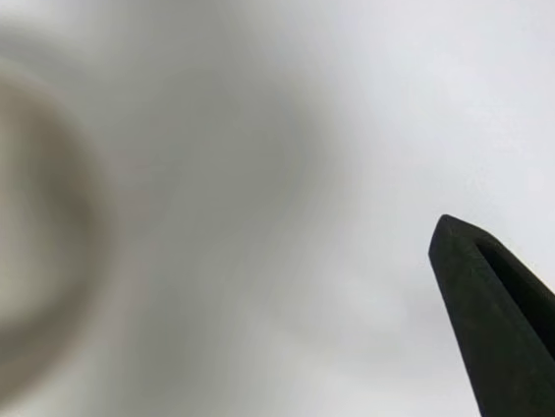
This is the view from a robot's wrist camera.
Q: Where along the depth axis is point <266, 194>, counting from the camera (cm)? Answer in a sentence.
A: Seen from the camera, point <266, 194> lies at a depth of 26.8 cm.
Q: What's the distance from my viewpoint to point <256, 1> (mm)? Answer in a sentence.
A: From the viewpoint of this photo, point <256, 1> is 285 mm away.
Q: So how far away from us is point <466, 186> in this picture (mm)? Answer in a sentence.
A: The estimated depth of point <466, 186> from the camera is 289 mm.
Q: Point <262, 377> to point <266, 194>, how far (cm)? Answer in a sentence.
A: The direct distance between point <262, 377> and point <266, 194> works out to 7.4 cm.
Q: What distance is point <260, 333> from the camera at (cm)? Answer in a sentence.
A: Seen from the camera, point <260, 333> lies at a depth of 25.4 cm.
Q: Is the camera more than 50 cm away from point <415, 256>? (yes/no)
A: no
